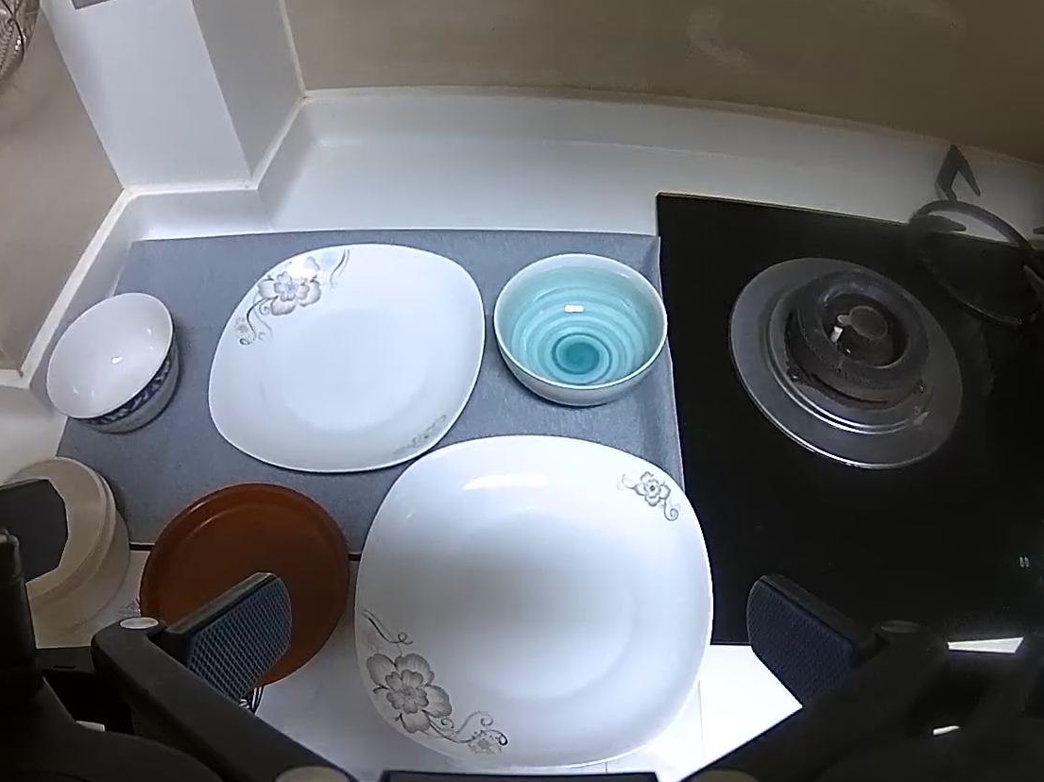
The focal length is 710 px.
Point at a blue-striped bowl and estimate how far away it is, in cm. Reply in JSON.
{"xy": [580, 330], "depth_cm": 52.8}
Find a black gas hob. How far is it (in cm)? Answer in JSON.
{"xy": [920, 396], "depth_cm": 48.5}
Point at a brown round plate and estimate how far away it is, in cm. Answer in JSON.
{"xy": [240, 547], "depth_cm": 44.7}
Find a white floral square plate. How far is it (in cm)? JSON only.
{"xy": [349, 358], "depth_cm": 52.6}
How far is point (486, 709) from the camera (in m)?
0.387
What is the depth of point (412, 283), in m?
0.545
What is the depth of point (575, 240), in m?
0.587
